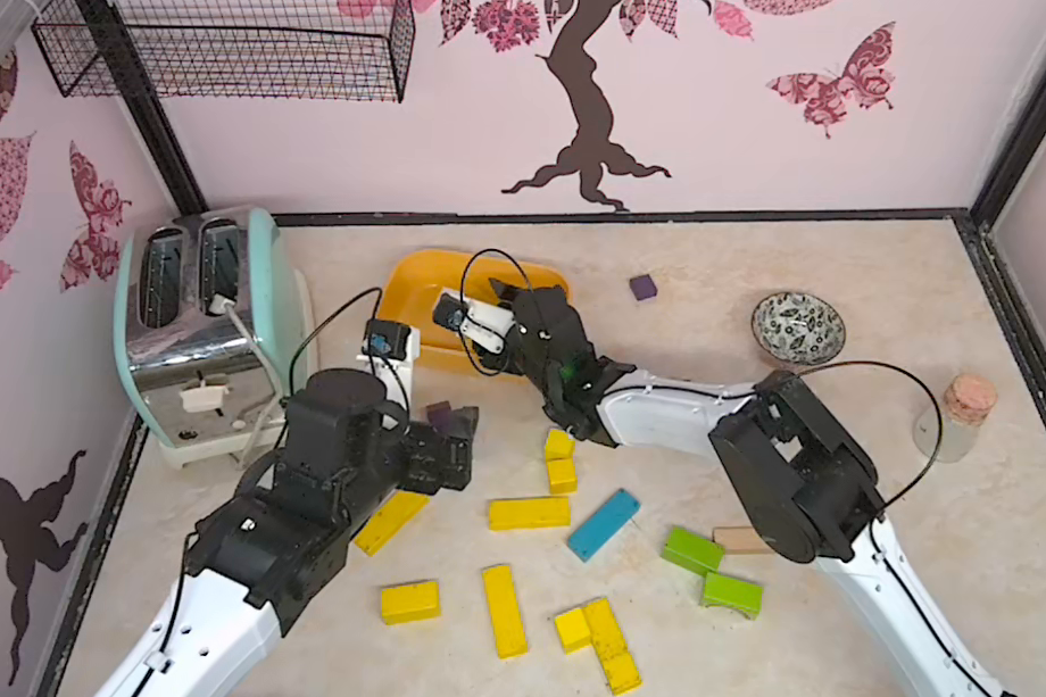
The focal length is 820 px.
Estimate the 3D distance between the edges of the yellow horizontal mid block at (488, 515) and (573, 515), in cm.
9.6
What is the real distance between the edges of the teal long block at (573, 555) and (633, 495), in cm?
9.3
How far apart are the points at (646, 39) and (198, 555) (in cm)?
81.1
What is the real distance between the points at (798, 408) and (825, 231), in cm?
63.1
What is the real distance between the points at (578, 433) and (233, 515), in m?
0.36
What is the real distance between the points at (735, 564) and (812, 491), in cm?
30.1
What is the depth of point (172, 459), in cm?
94.7
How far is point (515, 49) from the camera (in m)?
1.08
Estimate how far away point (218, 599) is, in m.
0.50
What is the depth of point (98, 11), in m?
0.95
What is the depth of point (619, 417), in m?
0.78
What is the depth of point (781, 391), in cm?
65.5
